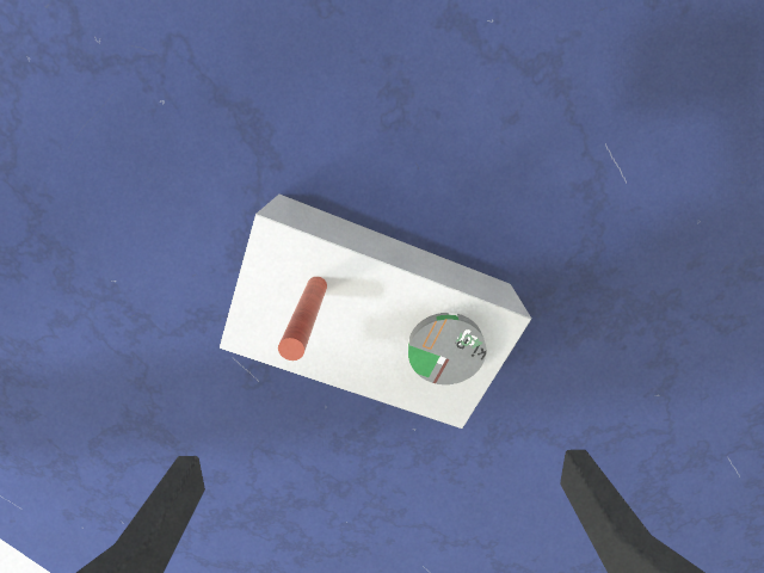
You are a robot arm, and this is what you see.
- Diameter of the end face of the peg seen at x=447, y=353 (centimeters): 3.6
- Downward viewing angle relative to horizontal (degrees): 65
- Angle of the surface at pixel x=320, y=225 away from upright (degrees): 0
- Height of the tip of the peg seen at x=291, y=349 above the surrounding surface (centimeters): 5.2
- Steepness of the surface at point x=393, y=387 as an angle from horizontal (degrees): 0
